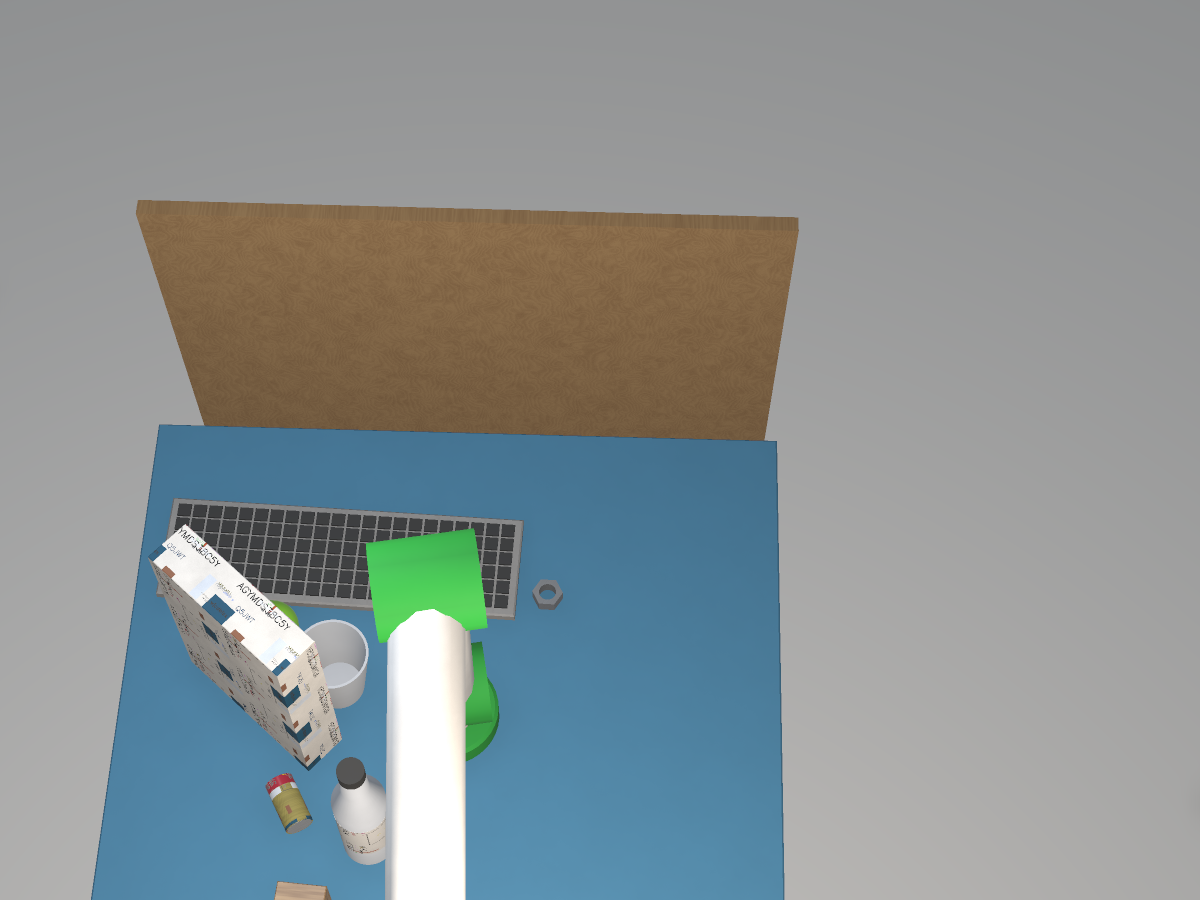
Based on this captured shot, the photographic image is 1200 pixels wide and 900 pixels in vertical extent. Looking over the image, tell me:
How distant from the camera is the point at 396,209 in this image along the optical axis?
8.330 feet

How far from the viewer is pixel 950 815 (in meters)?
3.163

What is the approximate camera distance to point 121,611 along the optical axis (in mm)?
3309

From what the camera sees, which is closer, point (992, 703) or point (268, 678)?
point (268, 678)

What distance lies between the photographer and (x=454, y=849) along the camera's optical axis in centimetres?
183.6

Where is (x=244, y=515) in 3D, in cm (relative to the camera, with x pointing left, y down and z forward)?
(43.6, 8.0, 256.8)

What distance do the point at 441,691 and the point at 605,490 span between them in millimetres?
779

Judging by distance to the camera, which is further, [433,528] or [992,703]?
[992,703]

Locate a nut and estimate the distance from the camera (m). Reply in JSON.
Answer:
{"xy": [547, 586], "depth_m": 2.534}

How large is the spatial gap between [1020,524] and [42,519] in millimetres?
1584

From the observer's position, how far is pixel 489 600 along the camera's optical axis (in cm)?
251.7

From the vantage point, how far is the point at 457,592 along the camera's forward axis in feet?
6.146

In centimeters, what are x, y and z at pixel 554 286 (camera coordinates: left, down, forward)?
(5.8, -20.7, 265.2)

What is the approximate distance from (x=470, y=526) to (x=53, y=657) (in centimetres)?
101.6

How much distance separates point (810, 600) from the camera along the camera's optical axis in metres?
3.330

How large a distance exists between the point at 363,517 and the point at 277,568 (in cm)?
12.2

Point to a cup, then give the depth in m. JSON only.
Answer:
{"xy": [341, 659], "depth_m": 2.486}

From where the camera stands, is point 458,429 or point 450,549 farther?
point 458,429

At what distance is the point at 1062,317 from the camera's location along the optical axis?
3586mm
